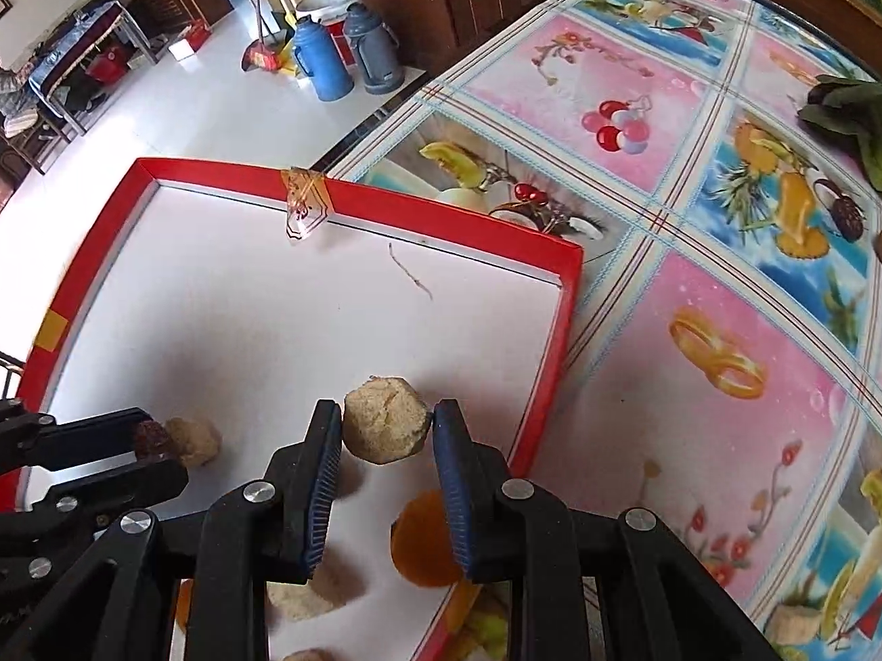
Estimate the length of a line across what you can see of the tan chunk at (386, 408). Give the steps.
Actual size ~ 2.5 cm
Edges: (386, 377), (386, 463)
Apparent size = 463 - 377 = 86 px
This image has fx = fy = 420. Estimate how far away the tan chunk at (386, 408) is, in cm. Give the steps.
Distance from the camera = focal length * actual size / apparent size = 420 * 2.5 / 86 = 12.2 cm
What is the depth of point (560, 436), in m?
0.141
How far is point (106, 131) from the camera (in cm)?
231.8
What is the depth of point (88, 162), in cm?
219.2
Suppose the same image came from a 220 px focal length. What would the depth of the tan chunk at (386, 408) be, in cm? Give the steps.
Distance from the camera = focal length * actual size / apparent size = 220 * 2.5 / 86 = 6.4 cm
